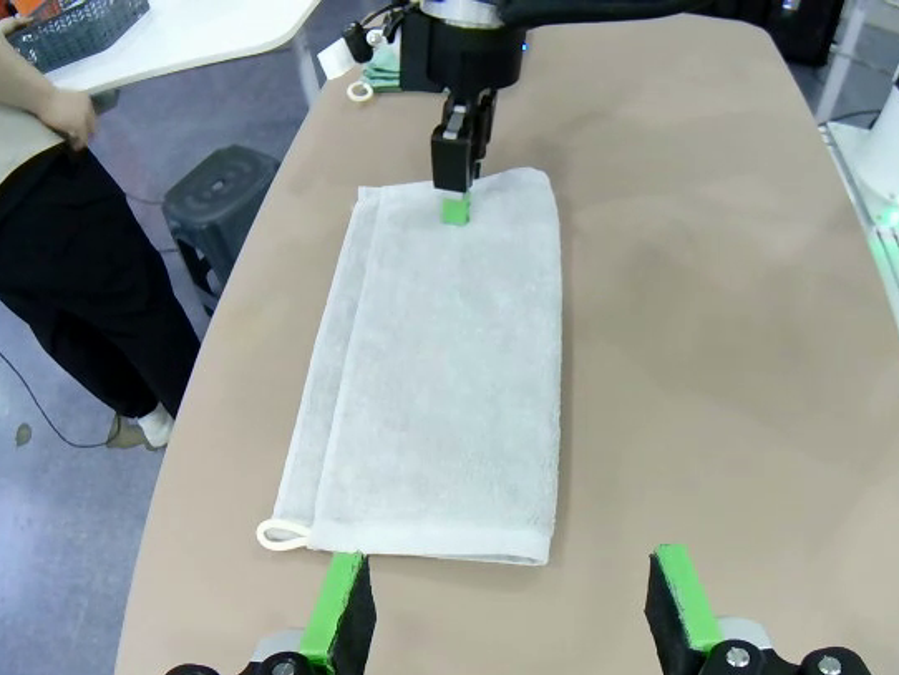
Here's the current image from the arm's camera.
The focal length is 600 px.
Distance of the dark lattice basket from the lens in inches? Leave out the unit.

30.7

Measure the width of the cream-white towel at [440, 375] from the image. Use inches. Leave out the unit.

7.5

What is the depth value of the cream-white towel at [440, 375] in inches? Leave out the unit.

17.0

